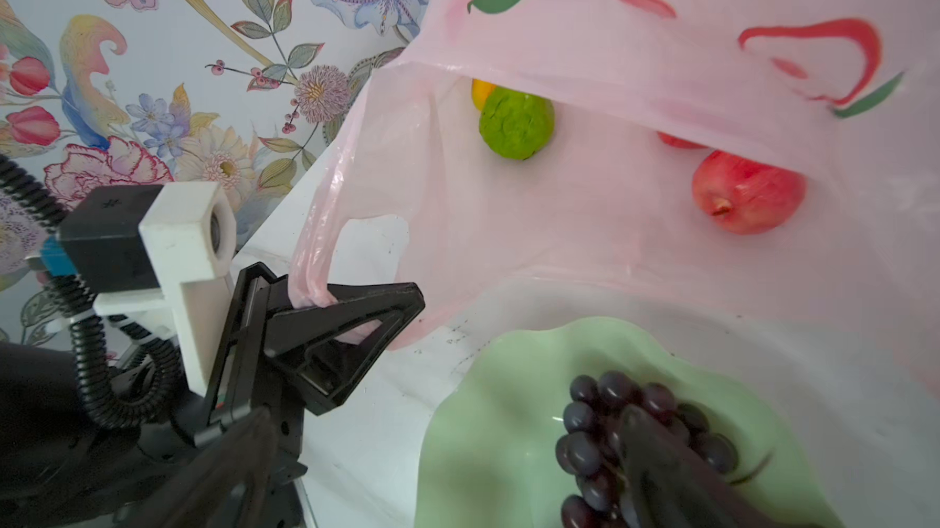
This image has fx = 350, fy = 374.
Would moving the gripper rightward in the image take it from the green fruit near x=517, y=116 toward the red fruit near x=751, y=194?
yes
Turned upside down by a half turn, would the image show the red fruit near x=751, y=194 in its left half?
yes
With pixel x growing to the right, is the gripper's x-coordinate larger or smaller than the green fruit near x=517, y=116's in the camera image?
smaller
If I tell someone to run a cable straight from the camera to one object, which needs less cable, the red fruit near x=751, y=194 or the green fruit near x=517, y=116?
the red fruit
